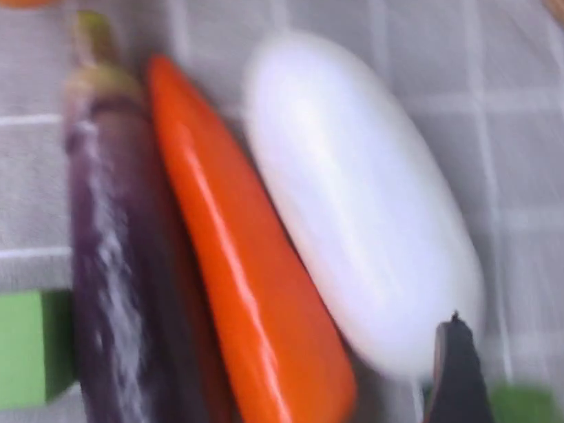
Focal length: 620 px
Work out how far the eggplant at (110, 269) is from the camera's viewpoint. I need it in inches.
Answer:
The depth is 8.4 inches.
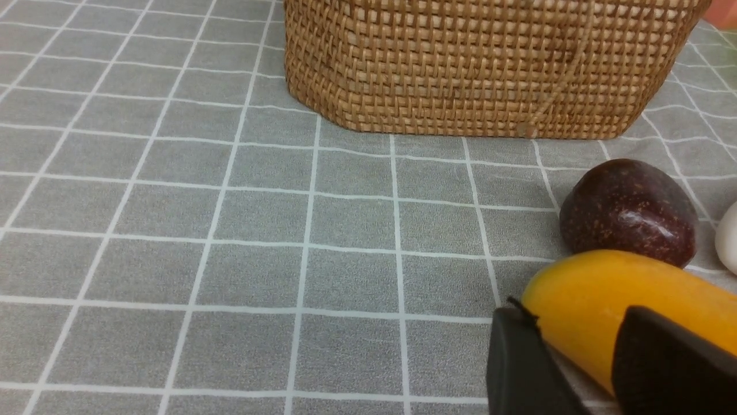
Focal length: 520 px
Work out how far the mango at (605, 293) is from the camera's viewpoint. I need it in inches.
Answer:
The depth is 7.9 inches.
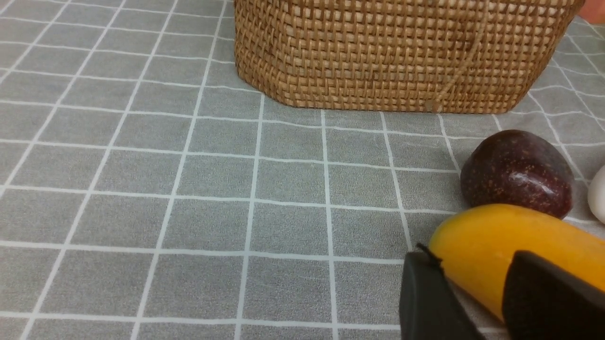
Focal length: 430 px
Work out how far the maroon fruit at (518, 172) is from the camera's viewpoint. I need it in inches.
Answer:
The depth is 9.3 inches.
